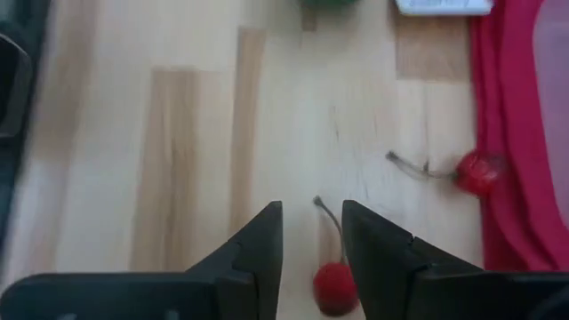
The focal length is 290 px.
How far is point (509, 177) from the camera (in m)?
0.142
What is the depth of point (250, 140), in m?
0.144
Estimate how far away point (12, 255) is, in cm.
12.7
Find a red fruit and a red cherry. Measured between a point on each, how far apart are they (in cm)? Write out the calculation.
Red fruit: at (334, 285), depth: about 12.1 cm
Red cherry: at (478, 168), depth: about 13.2 cm
Difference across the image: about 8.4 cm
Depth difference = 13.2 - 12.1 = 1.1 cm
Straight-line distance = sqrt(difference across the image^2 + depth difference^2) = sqrt(8.4^2 + 1.1^2) = 8.5 cm
